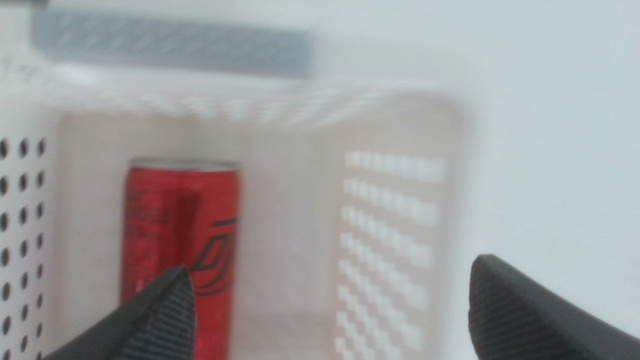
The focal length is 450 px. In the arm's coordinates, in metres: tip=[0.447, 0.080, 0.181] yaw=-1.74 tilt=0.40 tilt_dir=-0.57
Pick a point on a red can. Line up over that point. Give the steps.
Red can: pixel (182, 250)
Where the gripper would land: (292, 230)
Gap right in the picture ≈ -0.054 m
Gap up in the picture ≈ -0.002 m
Picture right, in the arm's axes = (cos(yaw), sin(yaw)) = (cos(-1.74), sin(-1.74)) = (-0.168, -0.986)
Picture up, in the arm's axes = (-sin(yaw), cos(yaw)) = (0.986, -0.168)
Move = gap right × picture right + gap up × picture up = -0.054 × (-0.168, -0.986) + (-0.002) × (0.986, -0.168) = (0.007, 0.054) m
Target = tip + move = (0.447, 0.080) + (0.007, 0.054) = (0.454, 0.134) m
Distance to move = √(0.007² + 0.054²) = 0.054 m
Lined up to begin with (within 0.02 m)? 0.054 ≥ 0.02, so no
